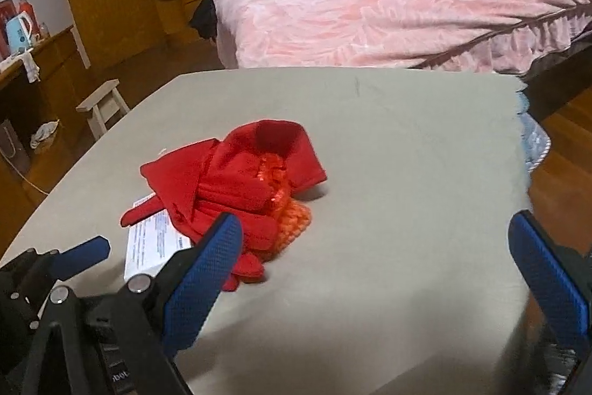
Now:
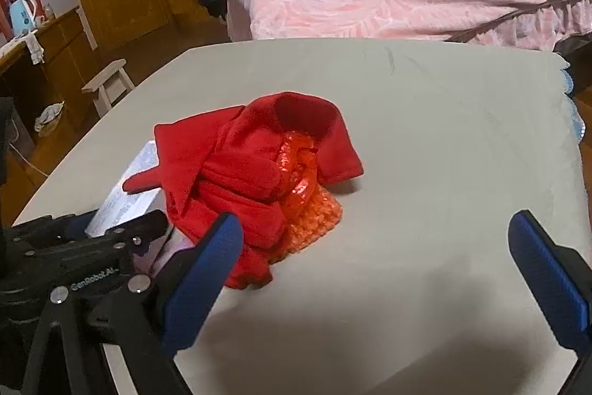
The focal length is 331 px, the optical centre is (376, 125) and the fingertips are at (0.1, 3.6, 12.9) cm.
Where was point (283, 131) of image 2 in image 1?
[260, 153]
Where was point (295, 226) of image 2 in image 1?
[277, 228]
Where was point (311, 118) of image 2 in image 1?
[283, 141]
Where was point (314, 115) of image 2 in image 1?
[285, 138]
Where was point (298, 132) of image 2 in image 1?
[270, 154]
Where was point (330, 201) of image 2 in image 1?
[300, 207]
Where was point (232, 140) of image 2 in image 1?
[219, 163]
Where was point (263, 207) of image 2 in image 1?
[256, 217]
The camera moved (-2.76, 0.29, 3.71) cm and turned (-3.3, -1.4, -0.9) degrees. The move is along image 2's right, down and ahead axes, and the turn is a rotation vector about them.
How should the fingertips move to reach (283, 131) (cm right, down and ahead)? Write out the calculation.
Match in image 1: (260, 153)
Lens distortion: too large to triangulate
Depth ≈ 18.6 cm
Right of the camera ≈ -5.4 cm
Down from the camera ≈ 0.3 cm
Offset = (right, down, depth) − fingertips = (-5.4, 0.3, 18.6) − (0.1, 3.6, 12.9) = (-5.5, -3.3, 5.7) cm
Between the fingers? no
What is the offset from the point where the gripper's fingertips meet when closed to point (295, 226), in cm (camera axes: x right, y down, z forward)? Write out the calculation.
Match in image 1: (277, 228)
Lens distortion: too large to triangulate
Depth ≈ 17.8 cm
Right of the camera ≈ -4.6 cm
Down from the camera ≈ 5.7 cm
Offset = (right, down, depth) − fingertips = (-4.6, 5.7, 17.8) − (0.1, 3.6, 12.9) = (-4.7, 2.1, 4.9) cm
Between the fingers? no
